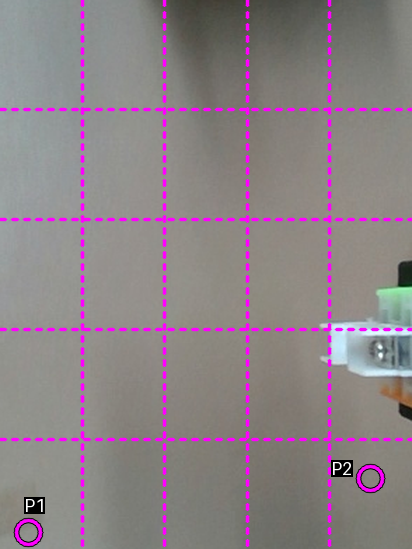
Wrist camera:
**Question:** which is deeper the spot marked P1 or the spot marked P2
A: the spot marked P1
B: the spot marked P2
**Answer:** B

